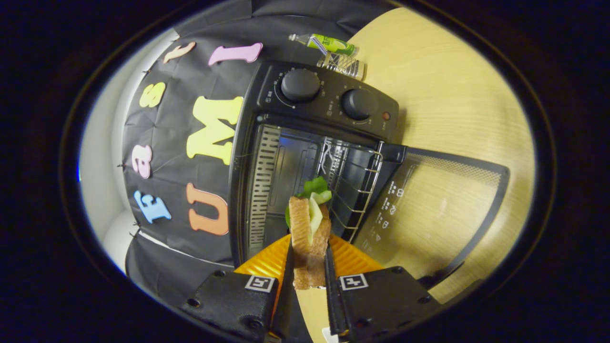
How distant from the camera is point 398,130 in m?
0.159

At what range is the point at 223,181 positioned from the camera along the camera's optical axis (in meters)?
0.595

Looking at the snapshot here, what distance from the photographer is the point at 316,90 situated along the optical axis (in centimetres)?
11.6

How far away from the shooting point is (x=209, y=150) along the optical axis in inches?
22.06

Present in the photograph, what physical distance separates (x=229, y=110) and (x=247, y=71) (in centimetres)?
22.0

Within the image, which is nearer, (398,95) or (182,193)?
(398,95)

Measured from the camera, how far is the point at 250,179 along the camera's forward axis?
0.151m

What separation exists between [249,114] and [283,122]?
33 mm

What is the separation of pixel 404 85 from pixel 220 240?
3.112ft

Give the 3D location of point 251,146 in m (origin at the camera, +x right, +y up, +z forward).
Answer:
(-0.054, 0.030, 0.135)

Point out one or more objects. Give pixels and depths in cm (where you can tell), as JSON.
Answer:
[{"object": "wire rack", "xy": [354, 190]}, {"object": "black toaster oven", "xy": [305, 143]}, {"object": "sandwich", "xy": [309, 233], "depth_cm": 10.7}, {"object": "orange ribbed plate", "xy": [348, 257], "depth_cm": 8.7}, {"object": "pale wooden table", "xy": [452, 95]}, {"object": "black cloth wall", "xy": [190, 119], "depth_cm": 50.8}]

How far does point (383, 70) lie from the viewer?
17.3 centimetres

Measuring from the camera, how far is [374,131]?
14.5 centimetres

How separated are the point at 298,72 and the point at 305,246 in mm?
164

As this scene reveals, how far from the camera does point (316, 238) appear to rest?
4.16 inches

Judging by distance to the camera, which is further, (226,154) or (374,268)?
(226,154)

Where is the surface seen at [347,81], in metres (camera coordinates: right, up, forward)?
(0.038, 0.108, 0.124)

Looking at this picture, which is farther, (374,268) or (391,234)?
(391,234)
